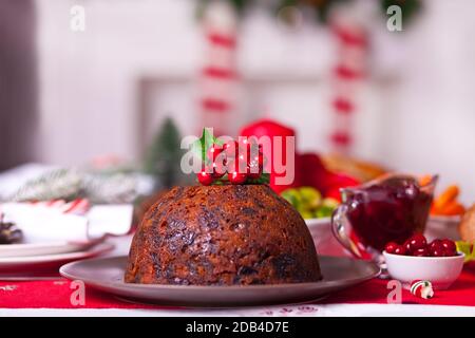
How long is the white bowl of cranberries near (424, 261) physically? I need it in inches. Around 2.8 in long.
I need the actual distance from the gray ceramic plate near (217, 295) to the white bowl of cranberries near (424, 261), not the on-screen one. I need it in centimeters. Roughly 22.6 cm.
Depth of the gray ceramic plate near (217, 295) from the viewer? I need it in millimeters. Depth: 906 mm.
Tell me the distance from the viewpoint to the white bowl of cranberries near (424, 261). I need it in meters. Close to 1.034 m.
